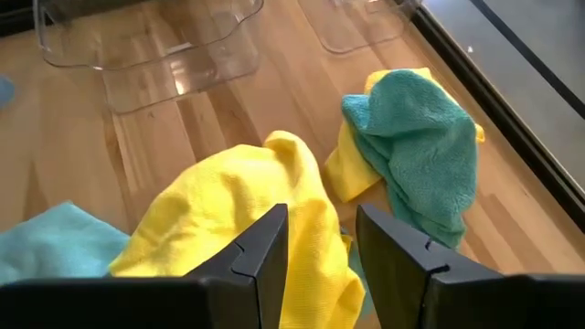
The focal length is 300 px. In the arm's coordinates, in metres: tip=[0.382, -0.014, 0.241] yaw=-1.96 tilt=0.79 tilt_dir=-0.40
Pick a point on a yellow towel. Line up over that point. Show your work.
Yellow towel: at (237, 210)
Where the gripper would land: (309, 266)
Error right in the picture ≈ -0.070 m
Error up in the picture ≈ 0.052 m
Picture right, in the arm's axes = (cos(yaw), sin(yaw)) = (cos(-1.96), sin(-1.96)) = (-0.379, -0.925)
Picture up, in the arm's axes = (-sin(yaw), cos(yaw)) = (0.925, -0.379)
Move = error right × picture right + error up × picture up = -0.070 × (-0.379, -0.925) + 0.052 × (0.925, -0.379) = (0.075, 0.045) m
Goal = tip + move = (0.382, -0.014) + (0.075, 0.045) = (0.457, 0.031) m
Length of the move = √(0.075² + 0.045²) = 0.087 m
Lined up before moving (within 0.02 m)? 0.087 ≥ 0.02, so no
